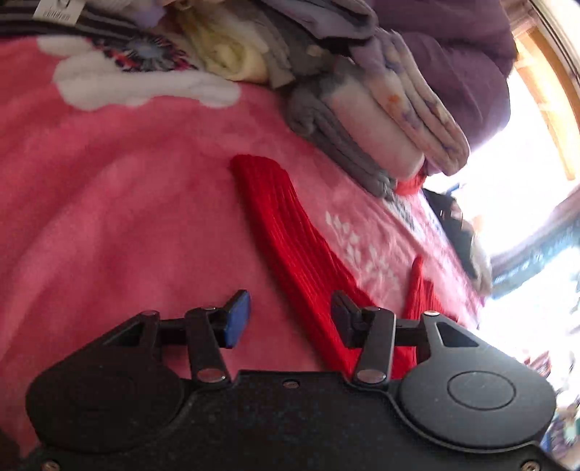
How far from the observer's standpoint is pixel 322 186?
0.316 m

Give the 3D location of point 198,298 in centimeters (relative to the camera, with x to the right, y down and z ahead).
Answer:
(-4.8, 3.4, 13.3)

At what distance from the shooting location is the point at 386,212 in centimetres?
45.0

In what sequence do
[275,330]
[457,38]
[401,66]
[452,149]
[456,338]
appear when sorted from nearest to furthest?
[456,338] → [275,330] → [401,66] → [452,149] → [457,38]

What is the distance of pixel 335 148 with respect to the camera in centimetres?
37.2

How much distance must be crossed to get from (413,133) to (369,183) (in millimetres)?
113

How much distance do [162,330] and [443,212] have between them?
1.270 meters

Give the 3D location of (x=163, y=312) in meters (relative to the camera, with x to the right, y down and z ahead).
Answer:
(-0.061, 0.037, 0.114)

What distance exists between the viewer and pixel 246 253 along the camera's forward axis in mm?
176

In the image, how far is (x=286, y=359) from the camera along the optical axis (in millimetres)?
155

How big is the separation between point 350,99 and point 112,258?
323mm

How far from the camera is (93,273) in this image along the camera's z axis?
0.323 feet

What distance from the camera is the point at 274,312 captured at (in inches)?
6.68

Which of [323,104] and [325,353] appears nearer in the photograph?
[325,353]

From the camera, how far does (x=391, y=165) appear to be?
0.389 meters

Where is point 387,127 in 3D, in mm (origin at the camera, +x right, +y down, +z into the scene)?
(134, -149, 341)

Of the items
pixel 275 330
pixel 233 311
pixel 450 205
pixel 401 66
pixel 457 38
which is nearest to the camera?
pixel 233 311

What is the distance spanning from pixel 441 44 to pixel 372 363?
724 millimetres

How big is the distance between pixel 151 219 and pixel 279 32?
0.285 metres

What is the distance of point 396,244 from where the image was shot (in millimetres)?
412

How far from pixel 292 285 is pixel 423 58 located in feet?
1.889

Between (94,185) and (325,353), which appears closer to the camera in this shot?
(94,185)

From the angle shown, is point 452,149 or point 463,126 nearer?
point 452,149
